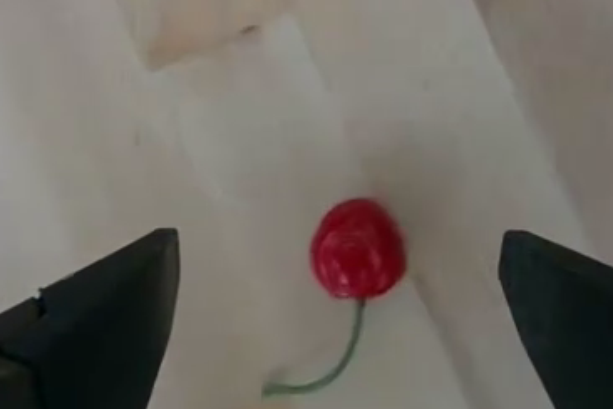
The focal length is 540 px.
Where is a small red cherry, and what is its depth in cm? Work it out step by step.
Position in the image: (355, 250)
Edge pixels: (358, 198), (358, 299)
Apparent size = 299 - 198 = 101 px
Physical size: about 2.5 cm
Distance = focal length * physical size / apparent size = 540 * 2.5 / 101 = 13.4 cm
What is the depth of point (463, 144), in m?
0.150
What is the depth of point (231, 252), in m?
0.151
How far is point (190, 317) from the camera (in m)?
0.152
